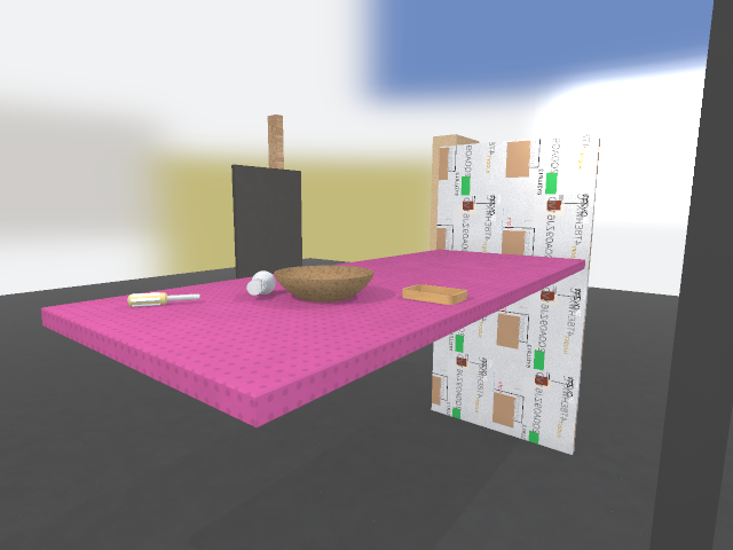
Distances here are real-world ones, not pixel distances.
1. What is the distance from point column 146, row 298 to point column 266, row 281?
~7 inches
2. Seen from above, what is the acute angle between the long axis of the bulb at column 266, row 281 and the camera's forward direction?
~4°
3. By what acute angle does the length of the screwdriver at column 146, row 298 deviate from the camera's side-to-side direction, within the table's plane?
~21°
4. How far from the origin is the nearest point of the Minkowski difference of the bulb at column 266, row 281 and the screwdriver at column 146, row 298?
~3 inches
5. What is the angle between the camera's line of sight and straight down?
~81°
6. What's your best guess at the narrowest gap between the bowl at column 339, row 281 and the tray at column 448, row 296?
~2 inches
